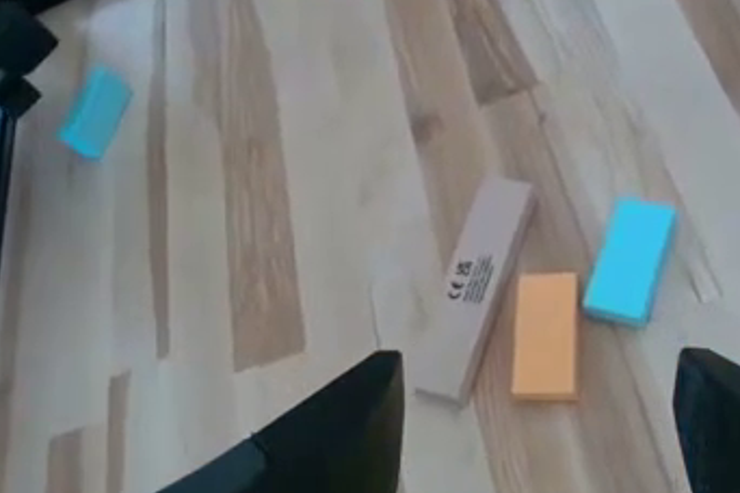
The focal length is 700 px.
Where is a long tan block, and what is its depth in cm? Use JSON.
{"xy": [494, 232], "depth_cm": 37.3}
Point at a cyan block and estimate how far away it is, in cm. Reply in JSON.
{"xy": [624, 282], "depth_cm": 33.8}
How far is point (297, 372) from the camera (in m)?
0.39
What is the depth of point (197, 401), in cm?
40.3
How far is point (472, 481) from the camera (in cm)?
33.6
